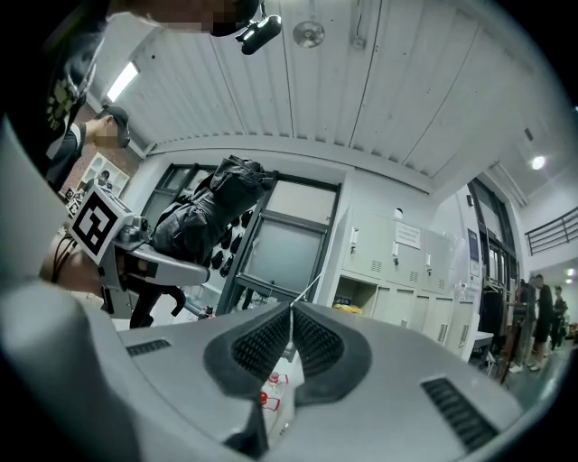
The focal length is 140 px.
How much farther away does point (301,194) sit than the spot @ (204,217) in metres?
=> ~1.68 metres
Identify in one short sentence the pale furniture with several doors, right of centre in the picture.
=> It is a set of pale lockers or storage cabinets.
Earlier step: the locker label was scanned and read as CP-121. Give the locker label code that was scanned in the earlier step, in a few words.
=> CP-121
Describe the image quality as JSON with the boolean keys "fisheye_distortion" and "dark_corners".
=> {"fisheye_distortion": true, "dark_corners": true}
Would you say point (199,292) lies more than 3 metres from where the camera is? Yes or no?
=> no
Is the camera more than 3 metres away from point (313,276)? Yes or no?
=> no
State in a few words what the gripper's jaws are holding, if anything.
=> Nothing clearly visible
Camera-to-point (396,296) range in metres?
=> ~0.55 metres
